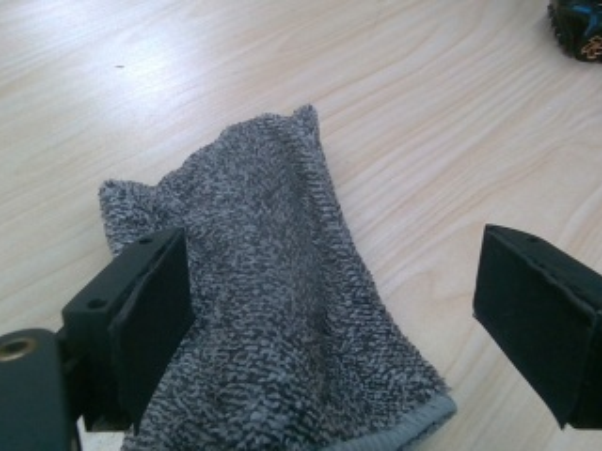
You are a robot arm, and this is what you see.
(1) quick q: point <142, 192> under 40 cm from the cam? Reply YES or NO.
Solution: YES.
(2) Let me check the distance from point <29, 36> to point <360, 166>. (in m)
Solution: 0.221 m.
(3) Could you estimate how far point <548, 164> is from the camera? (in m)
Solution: 0.219 m.
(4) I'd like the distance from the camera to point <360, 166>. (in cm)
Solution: 20.8 cm.
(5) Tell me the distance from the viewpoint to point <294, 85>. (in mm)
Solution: 240 mm.
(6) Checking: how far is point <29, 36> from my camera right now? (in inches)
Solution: 9.7 in.
